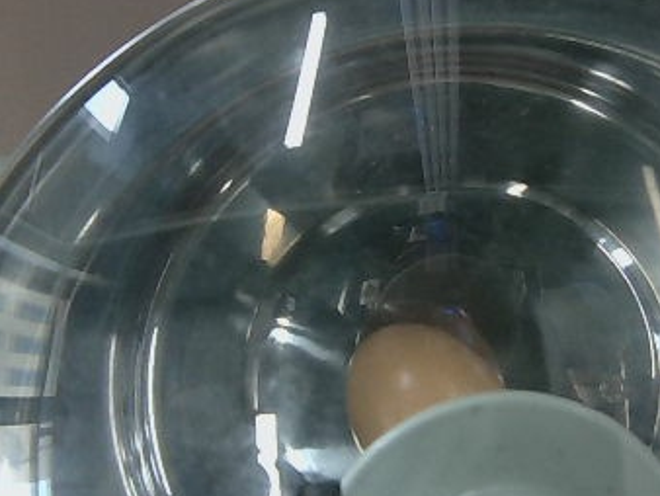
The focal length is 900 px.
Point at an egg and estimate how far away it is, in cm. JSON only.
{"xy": [411, 368], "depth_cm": 25.3}
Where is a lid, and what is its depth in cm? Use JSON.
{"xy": [580, 243], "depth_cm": 28.3}
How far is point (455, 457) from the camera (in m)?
0.16
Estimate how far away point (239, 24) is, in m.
0.19
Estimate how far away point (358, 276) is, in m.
0.28
